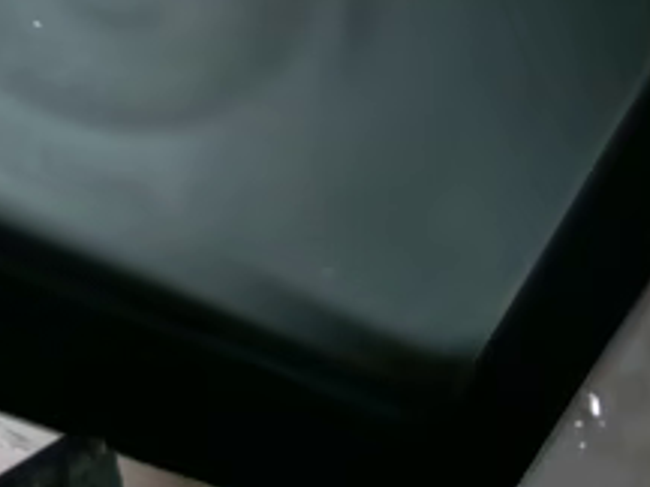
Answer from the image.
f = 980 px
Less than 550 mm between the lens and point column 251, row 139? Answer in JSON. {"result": true}
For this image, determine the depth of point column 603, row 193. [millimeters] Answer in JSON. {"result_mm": 238}
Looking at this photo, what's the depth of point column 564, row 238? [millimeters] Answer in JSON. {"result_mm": 247}
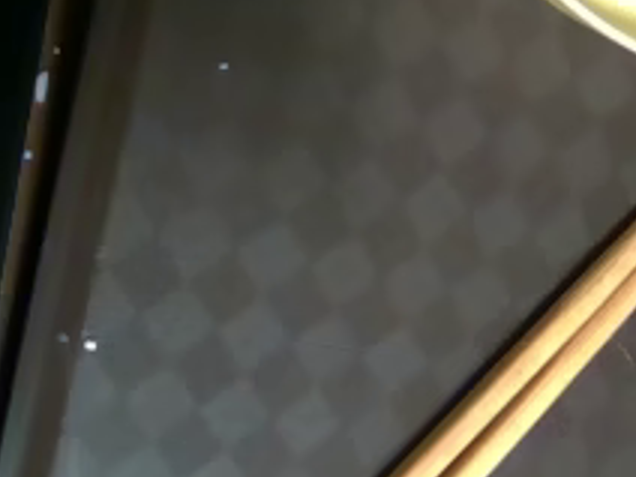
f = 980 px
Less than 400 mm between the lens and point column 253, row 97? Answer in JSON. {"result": true}
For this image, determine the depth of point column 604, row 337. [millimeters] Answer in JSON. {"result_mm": 253}
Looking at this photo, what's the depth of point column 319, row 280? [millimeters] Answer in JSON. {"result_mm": 219}
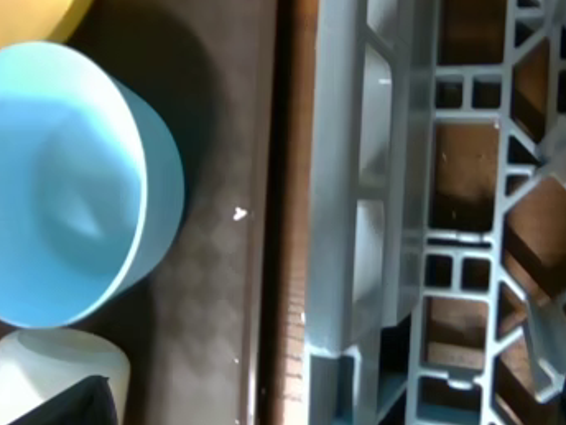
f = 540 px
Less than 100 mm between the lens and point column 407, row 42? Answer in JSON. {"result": false}
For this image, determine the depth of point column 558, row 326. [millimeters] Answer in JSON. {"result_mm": 150}
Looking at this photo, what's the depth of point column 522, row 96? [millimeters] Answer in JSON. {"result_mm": 197}
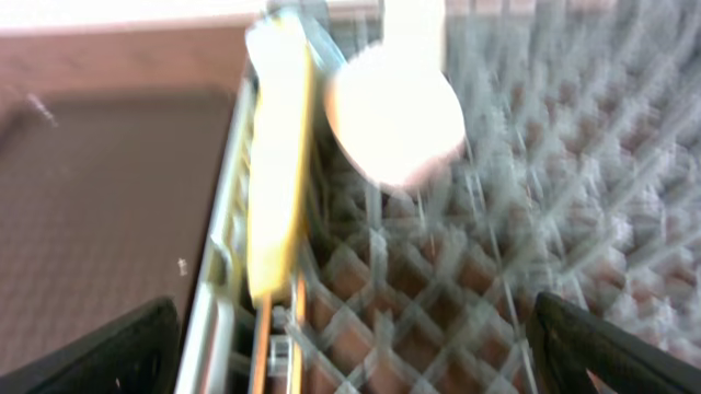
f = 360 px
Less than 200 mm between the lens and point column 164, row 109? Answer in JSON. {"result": false}
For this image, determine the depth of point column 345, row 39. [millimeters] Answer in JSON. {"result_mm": 442}
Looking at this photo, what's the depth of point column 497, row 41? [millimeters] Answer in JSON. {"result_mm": 436}
